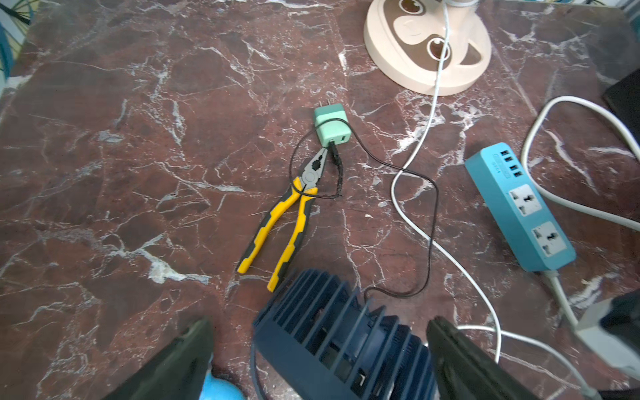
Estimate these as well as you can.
<question>The pale-green adapter stays put; to reach it, must the small dark blue fan move farther from the camera or closer to it?
Options: farther | closer</question>
<answer>farther</answer>
<question>Quick check: is the hand left or right of the small dark blue fan in the frame?
Options: left | right</question>
<answer>left</answer>
<question>Is the pale-green adapter to the left or right of the gripper in the image?
Options: right | left</question>
<answer>right</answer>
<question>Relative to the small dark blue fan, is the pale-green adapter up or down in the image?
Options: down | up</question>
<answer>up</answer>
